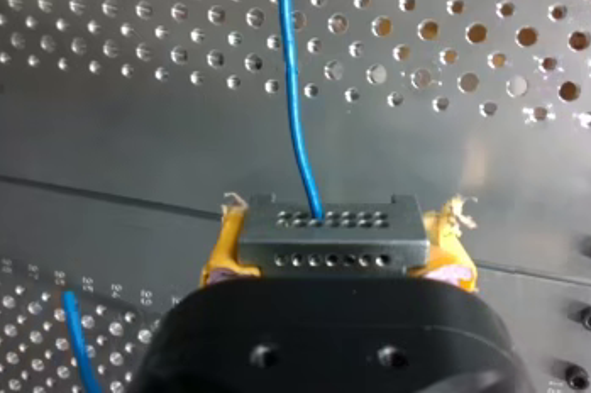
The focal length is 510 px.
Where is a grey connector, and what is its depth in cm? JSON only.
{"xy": [346, 249], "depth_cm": 11.3}
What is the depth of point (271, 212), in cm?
12.4
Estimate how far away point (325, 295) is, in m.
0.085
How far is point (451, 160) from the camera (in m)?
0.227
